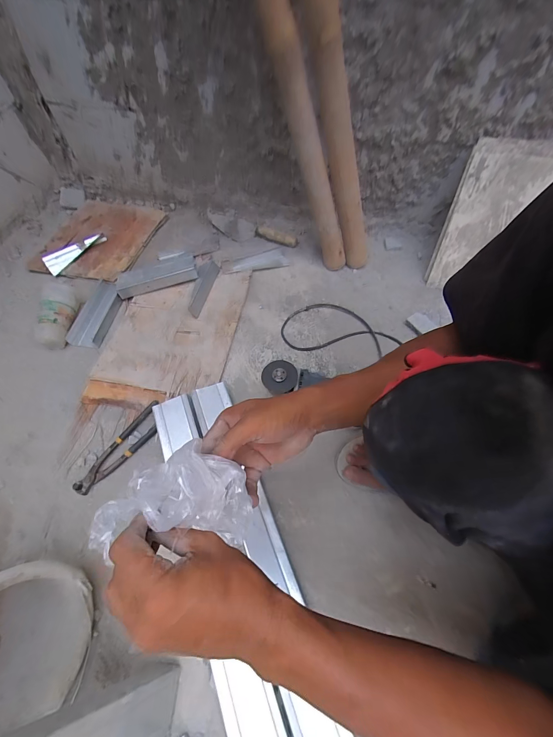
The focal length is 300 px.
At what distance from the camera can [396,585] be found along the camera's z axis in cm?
50.5

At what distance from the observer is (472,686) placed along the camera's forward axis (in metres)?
0.206

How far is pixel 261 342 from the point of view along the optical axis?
0.749m

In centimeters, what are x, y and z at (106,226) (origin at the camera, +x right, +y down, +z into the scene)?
(-56.3, -47.1, 99.1)

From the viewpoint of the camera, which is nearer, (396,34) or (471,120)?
(396,34)

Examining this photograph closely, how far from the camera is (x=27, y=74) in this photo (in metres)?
0.861

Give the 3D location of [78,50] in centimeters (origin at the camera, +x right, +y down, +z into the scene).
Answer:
(-51.5, -82.7, 77.8)

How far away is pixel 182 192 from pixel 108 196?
0.294 meters

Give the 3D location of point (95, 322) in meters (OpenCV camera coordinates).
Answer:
(-0.479, -0.122, 0.792)

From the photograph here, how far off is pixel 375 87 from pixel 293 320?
0.520 metres

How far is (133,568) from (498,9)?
940 millimetres

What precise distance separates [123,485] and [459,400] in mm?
633

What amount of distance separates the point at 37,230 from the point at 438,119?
4.026 ft

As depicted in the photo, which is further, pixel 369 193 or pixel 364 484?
pixel 369 193

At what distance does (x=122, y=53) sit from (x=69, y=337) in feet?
2.410

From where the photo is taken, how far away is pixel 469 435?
0.572 feet

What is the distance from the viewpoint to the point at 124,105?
84.4 cm

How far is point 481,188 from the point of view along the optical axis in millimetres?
682

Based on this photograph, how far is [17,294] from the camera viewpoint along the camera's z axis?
88.0 centimetres

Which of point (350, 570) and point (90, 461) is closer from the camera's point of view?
point (350, 570)

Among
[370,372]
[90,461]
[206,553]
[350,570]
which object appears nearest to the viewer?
[206,553]

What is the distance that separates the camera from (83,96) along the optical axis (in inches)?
34.10

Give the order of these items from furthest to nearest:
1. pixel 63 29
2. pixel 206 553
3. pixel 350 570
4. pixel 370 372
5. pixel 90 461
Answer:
pixel 63 29 → pixel 90 461 → pixel 350 570 → pixel 370 372 → pixel 206 553
